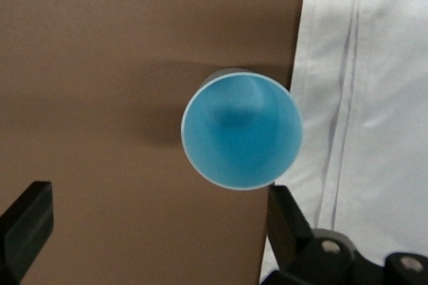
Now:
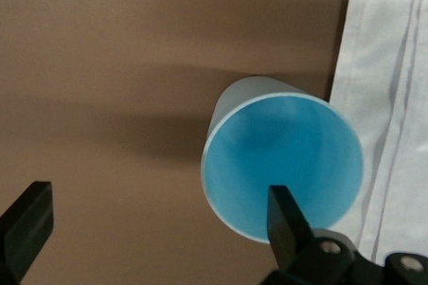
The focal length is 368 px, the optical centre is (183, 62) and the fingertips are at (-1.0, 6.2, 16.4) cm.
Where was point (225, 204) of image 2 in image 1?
[204, 163]
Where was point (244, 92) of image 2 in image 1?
[216, 77]
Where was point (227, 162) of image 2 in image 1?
[207, 135]
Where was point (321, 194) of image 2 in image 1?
[277, 154]
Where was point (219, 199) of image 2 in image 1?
[198, 158]
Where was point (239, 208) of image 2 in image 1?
[217, 168]
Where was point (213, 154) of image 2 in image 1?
[194, 129]
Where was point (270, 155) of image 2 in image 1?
[243, 132]
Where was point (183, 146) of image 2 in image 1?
[173, 128]
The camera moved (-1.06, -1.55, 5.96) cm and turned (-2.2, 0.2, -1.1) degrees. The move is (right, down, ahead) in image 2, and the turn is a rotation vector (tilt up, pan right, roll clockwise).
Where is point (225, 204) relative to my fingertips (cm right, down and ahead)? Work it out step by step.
In image 1: (204, 163)
Lens distortion: small
With the camera's turn undone = (204, 163) rotated by (2.2, -0.2, 1.1) degrees = (201, 148)
Shift in y = 148 - 204 = -56 px
Pixels from centre = 148 - 62 = 86 px
Depth = (focal length * move down - pixels from centre * move ahead) / shift = (368 * (-1.55) - 86 * 5.96) / (-56) = (-570.4 - 512.56) / (-56) = -1082.96 / (-56) = 19.3 cm
Right of the camera = (x - centre x) * depth / focal length = (225 - 183) * 19.3 / 368 = 2.2 cm
Down from the camera = (y - centre y) * depth / focal length = (204 - 62) * 19.3 / 368 = 7.4 cm
Offset = (right, down, depth) - fingertips = (2.2, 7.4, 19.3) - (-1.0, 6.2, 16.4) = (3.2, 1.2, 2.9) cm
Between the fingers? no
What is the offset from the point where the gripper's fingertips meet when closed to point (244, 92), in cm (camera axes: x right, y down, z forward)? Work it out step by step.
In image 1: (216, 77)
Lens distortion: small
With the camera's turn undone = (216, 77) rotated by (2.2, -0.2, 1.1) degrees = (215, 63)
Shift in x = 215 - 244 = -29 px
Pixels from centre = 215 - 183 = 32 px
Depth = (focal length * move right - pixels from centre * move ahead) / shift = (368 * (-1.06) - 32 * 5.96) / (-29) = (-390.08 - 190.72) / (-29) = -580.8 / (-29) = 20.0 cm
Right of the camera = (x - centre x) * depth / focal length = (244 - 183) * 20.0 / 368 = 3.3 cm
Down from the camera = (y - centre y) * depth / focal length = (92 - 62) * 20.0 / 368 = 1.6 cm
Offset = (right, down, depth) - fingertips = (3.3, 1.6, 20.0) - (-1.0, 6.2, 16.4) = (4.3, -4.6, 3.6) cm
Between the fingers? no
